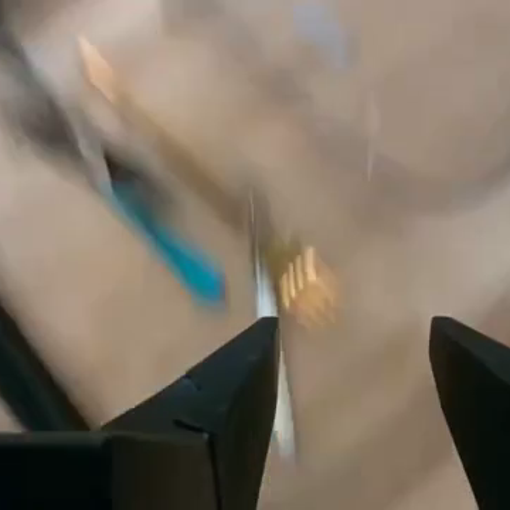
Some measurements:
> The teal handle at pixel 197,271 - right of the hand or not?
no
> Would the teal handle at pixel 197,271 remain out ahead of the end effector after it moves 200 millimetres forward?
no
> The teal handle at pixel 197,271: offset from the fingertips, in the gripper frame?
77 millimetres to the left; 36 millimetres down; 136 millimetres forward
